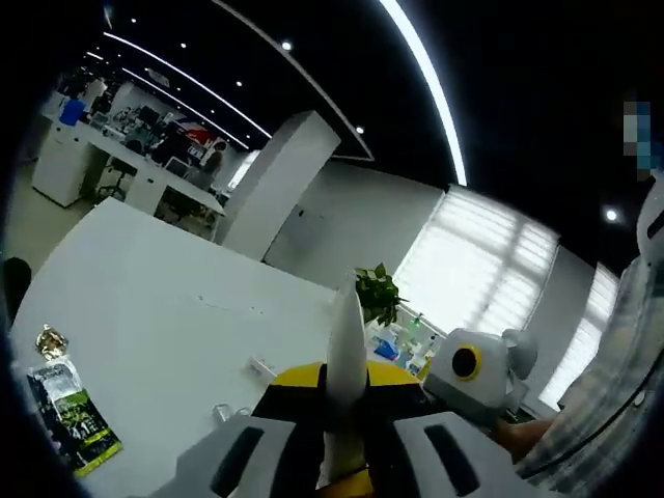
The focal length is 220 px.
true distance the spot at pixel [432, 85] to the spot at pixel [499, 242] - 186cm
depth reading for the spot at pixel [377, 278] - 129cm
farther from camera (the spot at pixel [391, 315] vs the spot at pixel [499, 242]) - The spot at pixel [499, 242]
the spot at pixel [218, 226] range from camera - 265cm
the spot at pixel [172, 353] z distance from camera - 29cm
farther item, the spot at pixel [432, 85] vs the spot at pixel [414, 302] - The spot at pixel [414, 302]
